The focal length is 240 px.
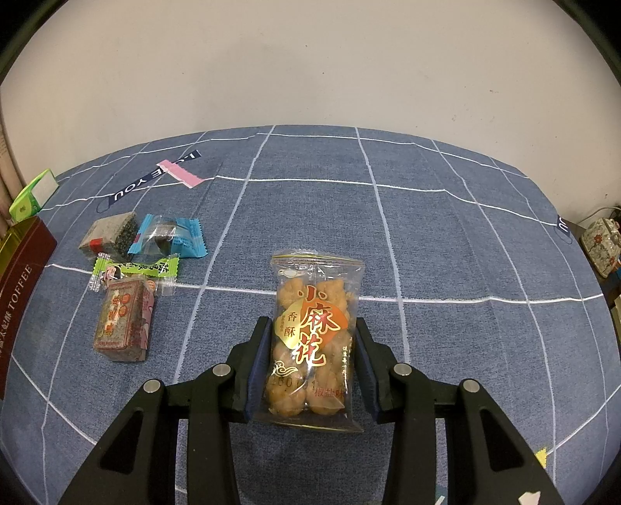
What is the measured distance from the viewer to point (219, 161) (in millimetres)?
256

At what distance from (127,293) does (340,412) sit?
0.443 feet

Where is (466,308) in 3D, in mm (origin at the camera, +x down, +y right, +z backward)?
(30, 105, -134)

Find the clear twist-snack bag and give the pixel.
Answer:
[313,334]

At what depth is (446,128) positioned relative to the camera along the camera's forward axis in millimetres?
299

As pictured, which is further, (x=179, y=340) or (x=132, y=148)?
(x=132, y=148)

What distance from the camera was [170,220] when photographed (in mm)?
155

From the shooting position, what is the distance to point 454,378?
0.106m

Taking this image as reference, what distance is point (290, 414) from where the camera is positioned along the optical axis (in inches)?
3.31

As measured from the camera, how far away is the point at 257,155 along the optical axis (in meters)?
0.258

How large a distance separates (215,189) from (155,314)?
0.136 metres

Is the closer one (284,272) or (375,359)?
(375,359)

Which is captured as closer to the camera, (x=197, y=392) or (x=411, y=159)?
(x=197, y=392)

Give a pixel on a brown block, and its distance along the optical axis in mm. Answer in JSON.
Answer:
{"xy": [124, 322], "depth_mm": 101}

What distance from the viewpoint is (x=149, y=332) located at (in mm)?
123

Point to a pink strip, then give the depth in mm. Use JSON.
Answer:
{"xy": [181, 174], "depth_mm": 240}

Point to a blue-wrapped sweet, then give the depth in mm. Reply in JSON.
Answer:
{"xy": [167, 237], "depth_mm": 146}

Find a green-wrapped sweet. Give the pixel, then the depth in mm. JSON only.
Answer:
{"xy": [136, 268], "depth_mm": 136}

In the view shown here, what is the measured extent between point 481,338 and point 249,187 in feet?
0.748

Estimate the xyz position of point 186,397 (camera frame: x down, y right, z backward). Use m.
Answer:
(0.046, -0.042, -0.065)

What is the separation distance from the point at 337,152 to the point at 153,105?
35.1 centimetres

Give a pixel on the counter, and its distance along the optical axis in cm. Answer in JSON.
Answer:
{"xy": [446, 252], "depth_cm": 16.5}

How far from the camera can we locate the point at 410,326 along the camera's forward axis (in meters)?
0.129
